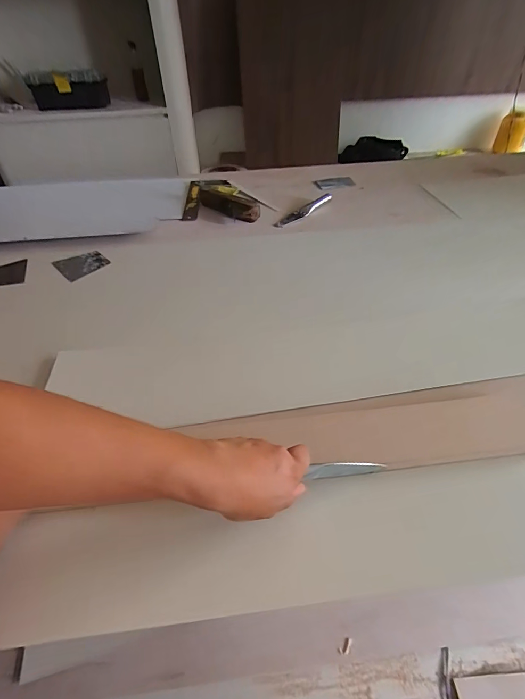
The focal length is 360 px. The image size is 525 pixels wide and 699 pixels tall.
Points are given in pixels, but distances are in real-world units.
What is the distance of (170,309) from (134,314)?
0.083 m

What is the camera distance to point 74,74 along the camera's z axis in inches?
64.68

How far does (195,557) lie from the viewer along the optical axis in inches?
14.69

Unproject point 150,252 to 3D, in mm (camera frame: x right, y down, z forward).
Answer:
(-266, -232, 857)

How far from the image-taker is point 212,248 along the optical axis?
0.872 m

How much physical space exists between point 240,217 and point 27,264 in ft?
1.679

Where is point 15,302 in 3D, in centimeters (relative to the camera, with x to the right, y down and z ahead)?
(-53.9, -10.3, 78.4)

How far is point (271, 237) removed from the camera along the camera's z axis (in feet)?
2.877

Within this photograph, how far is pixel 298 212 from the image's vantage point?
36.63 inches

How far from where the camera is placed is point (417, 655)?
34.83 inches

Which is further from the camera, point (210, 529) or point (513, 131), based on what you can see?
point (513, 131)

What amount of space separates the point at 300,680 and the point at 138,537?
0.792 m

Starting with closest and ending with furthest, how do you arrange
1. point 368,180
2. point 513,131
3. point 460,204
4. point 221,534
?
point 221,534 < point 460,204 < point 368,180 < point 513,131

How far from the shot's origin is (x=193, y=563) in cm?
36.9

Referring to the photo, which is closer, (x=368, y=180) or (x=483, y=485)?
(x=483, y=485)

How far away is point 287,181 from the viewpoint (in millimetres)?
1108

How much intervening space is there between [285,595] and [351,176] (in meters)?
1.135

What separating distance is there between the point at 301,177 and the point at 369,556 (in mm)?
1056

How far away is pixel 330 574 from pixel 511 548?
0.659 feet

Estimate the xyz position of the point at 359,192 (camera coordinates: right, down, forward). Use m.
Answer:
(0.284, -0.461, 1.055)

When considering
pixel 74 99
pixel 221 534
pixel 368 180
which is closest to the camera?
pixel 221 534

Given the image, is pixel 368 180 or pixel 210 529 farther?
pixel 368 180

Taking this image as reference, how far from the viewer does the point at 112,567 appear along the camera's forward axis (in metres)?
0.360
